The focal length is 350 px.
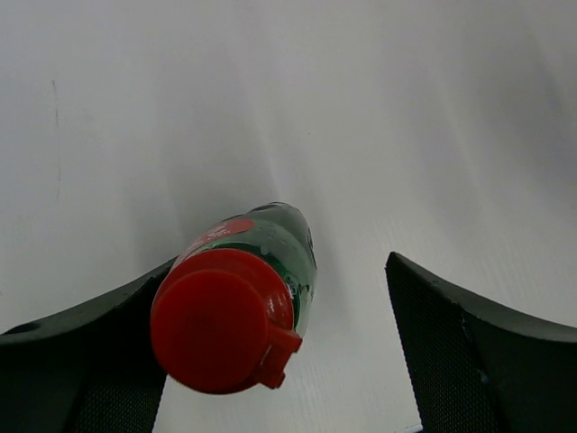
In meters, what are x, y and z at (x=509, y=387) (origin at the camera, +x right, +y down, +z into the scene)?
(0.040, 0.031, 0.064)

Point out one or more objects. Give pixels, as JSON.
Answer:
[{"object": "red cap", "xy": [221, 318]}, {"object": "green bottle", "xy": [284, 236]}]

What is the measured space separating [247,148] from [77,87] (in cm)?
13.2

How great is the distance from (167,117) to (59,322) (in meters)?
0.208

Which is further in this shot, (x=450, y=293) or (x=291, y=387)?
(x=291, y=387)

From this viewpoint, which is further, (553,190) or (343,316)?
(553,190)

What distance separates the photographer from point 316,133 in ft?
0.873

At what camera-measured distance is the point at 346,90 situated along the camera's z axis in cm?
27.2

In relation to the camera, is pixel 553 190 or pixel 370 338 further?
pixel 553 190

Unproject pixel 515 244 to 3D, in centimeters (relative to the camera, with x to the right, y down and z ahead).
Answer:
(17.1, 2.0, 26.7)

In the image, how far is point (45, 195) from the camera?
24.4 centimetres

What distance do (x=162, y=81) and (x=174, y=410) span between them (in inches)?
9.19

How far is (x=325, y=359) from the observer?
9.71 inches

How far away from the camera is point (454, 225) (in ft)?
0.871

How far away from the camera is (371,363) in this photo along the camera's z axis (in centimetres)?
24.8

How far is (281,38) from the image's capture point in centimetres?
27.3

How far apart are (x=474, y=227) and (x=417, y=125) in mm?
89

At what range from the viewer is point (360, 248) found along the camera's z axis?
25.8 cm
